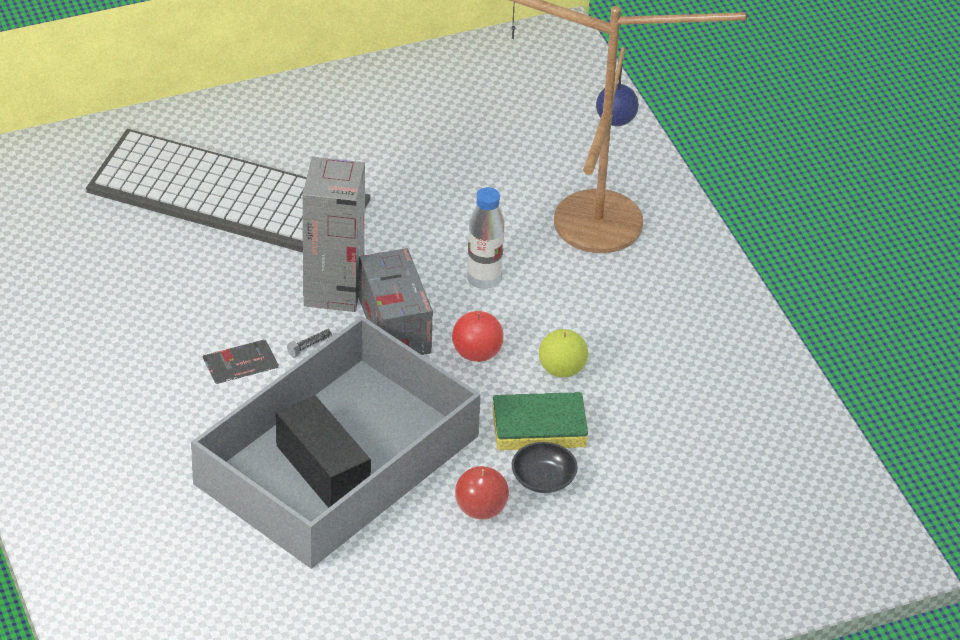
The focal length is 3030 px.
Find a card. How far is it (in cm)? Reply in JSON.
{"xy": [240, 361], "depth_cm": 384.4}
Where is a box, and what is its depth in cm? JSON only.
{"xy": [396, 298], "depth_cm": 382.6}
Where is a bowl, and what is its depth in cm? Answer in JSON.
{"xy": [544, 467], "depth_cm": 372.5}
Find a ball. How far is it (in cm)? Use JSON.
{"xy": [620, 105], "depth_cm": 398.7}
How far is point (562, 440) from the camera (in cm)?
374.3
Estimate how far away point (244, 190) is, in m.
4.052
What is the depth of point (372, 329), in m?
3.794
